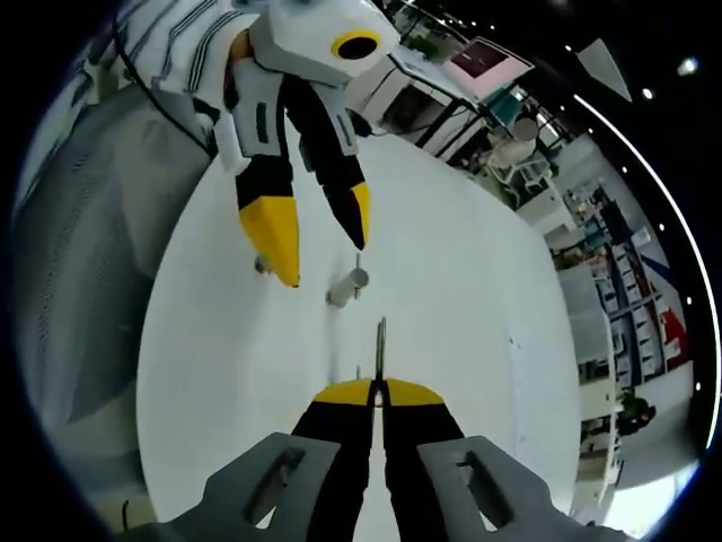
farther of the surface at <266, 293> and the surface at <371, 320> = The surface at <371, 320>.
further back: the surface at <205, 401> or the surface at <412, 369> = The surface at <412, 369>.
the surface at <534, 364> range from camera = 444 mm.
distance from the surface at <494, 321> to the surface at <266, 293> = 397 mm.
distance camera to the surface at <443, 276> = 386 mm.
the surface at <494, 321> depth value = 415 mm.
Euclidean distance the surface at <371, 320> to the surface at <205, 401> = 208 mm.
the surface at <412, 369> to the surface at <443, 276> straight line = 171 mm.
